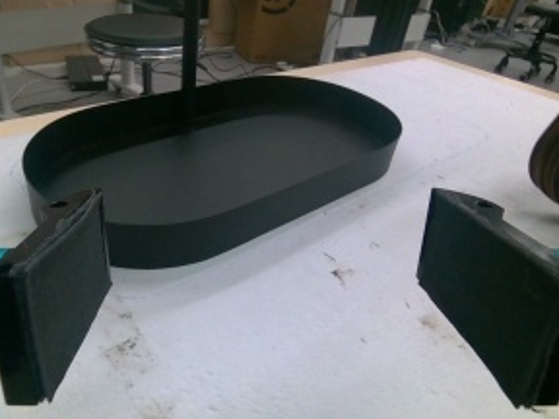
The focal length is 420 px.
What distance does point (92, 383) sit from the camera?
162 mm

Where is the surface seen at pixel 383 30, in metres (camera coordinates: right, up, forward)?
(0.333, 0.586, 1.423)

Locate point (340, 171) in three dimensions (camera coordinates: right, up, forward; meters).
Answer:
(0.039, 0.025, 0.288)

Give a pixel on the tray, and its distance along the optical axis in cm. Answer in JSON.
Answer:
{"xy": [204, 171], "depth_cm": 30.6}

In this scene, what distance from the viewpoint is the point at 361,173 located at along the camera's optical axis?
313mm

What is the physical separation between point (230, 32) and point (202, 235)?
2801 mm

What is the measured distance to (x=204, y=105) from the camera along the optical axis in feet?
1.201

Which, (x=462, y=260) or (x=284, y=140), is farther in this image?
(x=284, y=140)

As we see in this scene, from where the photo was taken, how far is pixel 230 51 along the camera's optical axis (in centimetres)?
275.9

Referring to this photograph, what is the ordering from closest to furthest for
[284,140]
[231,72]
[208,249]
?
[208,249] < [284,140] < [231,72]

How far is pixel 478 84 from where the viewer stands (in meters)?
0.608

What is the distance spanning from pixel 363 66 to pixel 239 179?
1.267 ft

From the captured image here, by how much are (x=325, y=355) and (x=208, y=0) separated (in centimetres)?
286.6

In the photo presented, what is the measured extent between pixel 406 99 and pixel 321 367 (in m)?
0.399

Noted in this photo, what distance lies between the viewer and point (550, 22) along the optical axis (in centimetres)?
332.2

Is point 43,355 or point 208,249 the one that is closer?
point 43,355

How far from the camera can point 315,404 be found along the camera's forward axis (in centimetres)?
17.4

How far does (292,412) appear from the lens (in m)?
0.170
